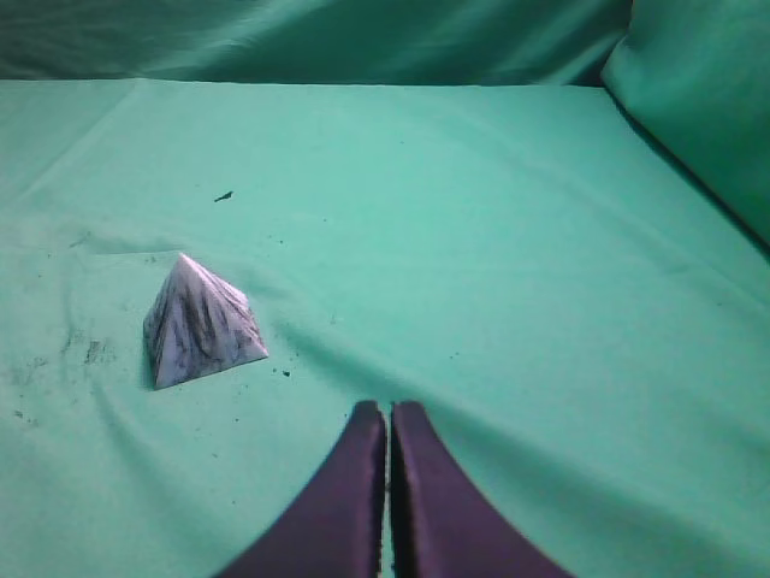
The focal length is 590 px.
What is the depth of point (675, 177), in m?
0.49
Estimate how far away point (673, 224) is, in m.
0.43
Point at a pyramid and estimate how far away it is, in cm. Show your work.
Pixel: (201, 331)
Endpoints: (179, 258), (212, 372)
Apparent span = sqrt((212 - 179)^2 + (372 - 258)^2) = 119 px
Real span ≈ 6.3 cm
Distance = focal length * real span / apparent span = 590 * 6.3 / 119 = 31.2 cm
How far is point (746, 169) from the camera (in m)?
0.43
